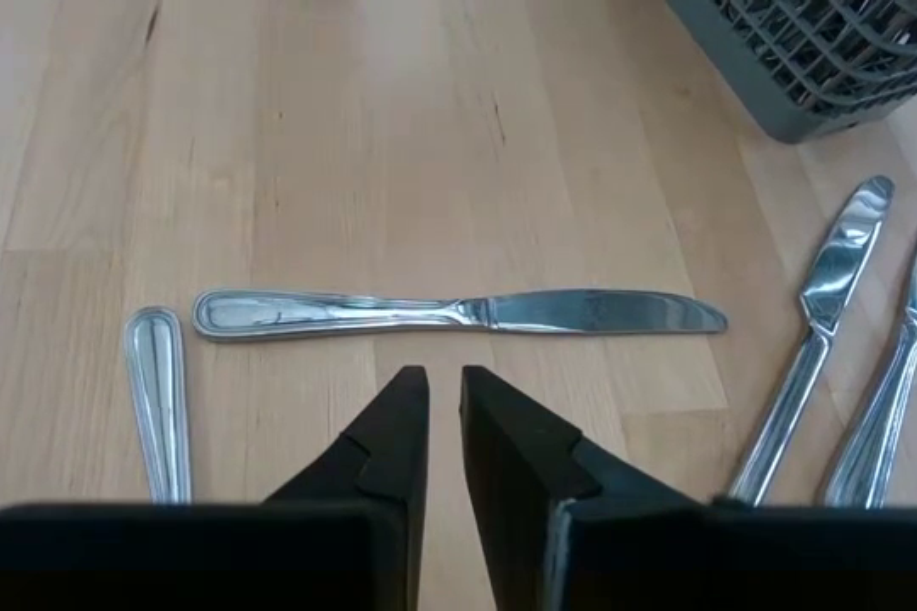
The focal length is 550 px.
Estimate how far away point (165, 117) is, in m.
0.24
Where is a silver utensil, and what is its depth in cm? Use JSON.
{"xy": [153, 331], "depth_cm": 20.1}
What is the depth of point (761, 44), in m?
0.27
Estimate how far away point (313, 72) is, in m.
0.26
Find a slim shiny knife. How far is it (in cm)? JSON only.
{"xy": [236, 314], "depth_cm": 20.7}
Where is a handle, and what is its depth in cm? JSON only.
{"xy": [751, 484], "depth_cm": 20.3}
